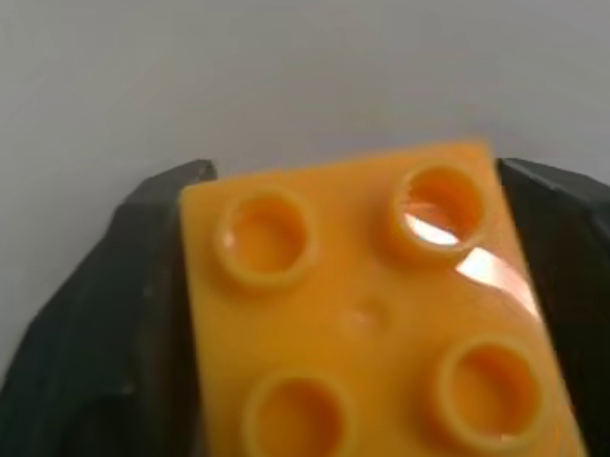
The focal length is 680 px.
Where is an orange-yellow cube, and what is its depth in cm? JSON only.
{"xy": [378, 370], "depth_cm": 6.6}
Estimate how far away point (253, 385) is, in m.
0.07
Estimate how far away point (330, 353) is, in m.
0.07
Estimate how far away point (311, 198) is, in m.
0.07
